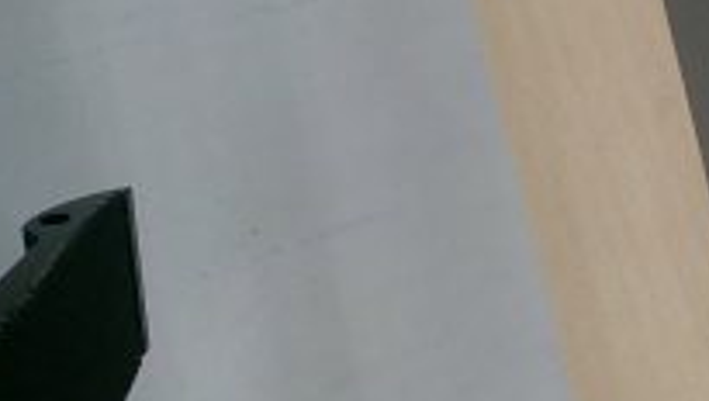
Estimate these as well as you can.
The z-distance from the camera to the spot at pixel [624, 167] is 28.7 centimeters.
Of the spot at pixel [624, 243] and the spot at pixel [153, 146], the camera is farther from the spot at pixel [624, 243].
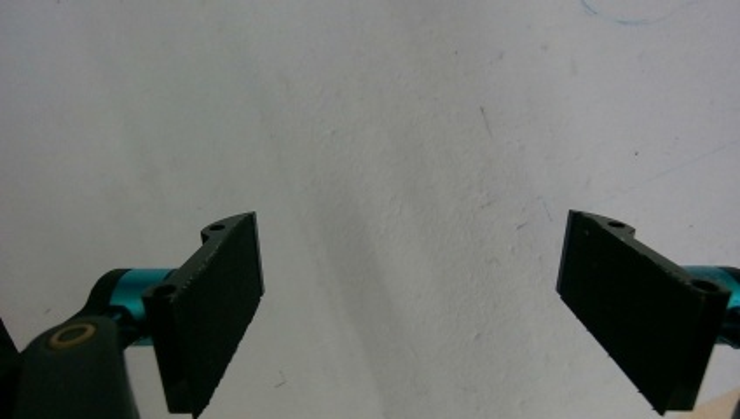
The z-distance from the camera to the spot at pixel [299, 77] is 17.1 centimeters.
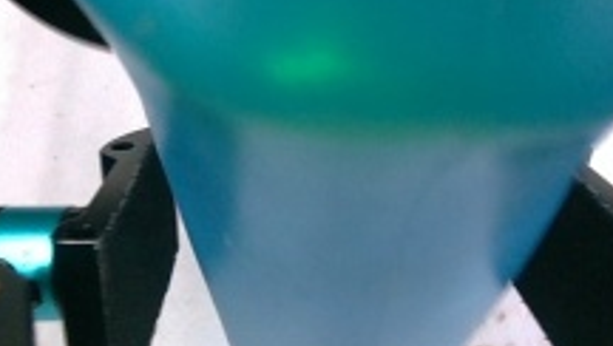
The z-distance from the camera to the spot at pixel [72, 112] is 24.1 centimeters.
